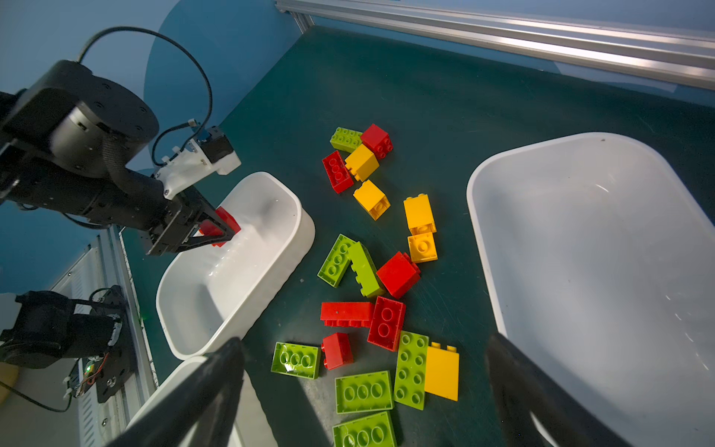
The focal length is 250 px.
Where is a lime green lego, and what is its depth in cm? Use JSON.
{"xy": [413, 342], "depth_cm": 27.8}
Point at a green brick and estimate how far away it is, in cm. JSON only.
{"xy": [363, 393], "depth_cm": 27.6}
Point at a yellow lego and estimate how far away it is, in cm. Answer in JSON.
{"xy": [368, 194], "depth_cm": 35.6}
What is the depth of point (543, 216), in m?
0.29
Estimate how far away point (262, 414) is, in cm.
30.6
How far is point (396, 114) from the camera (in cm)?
44.2
